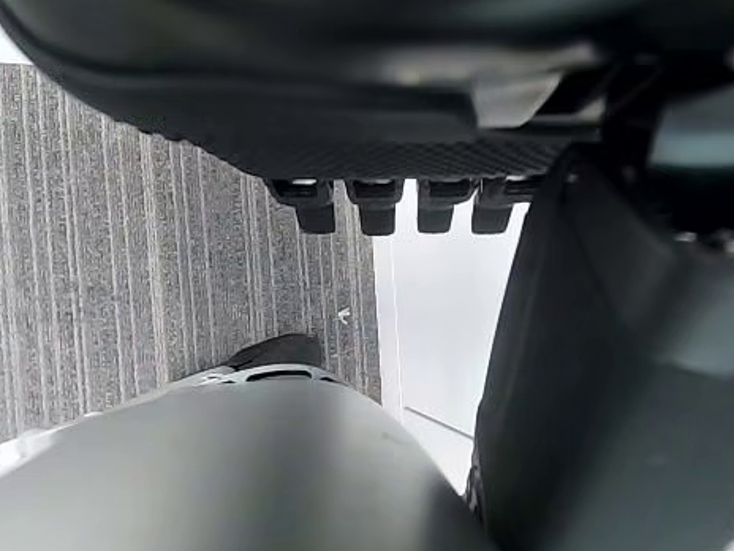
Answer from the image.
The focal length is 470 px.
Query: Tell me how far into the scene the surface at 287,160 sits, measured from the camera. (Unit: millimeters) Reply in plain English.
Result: From the lens, the surface at 287,160 is about 81mm away.
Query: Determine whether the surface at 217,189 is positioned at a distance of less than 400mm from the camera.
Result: no
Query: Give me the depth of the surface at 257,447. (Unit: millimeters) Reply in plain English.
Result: The distance between the lens and the surface at 257,447 is 86mm.
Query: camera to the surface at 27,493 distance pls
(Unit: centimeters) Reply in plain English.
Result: The camera sees the surface at 27,493 at a depth of 9cm.
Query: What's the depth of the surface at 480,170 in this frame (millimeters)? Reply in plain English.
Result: In this image, the depth of the surface at 480,170 is roughly 77mm.
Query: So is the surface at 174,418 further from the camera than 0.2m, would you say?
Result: no
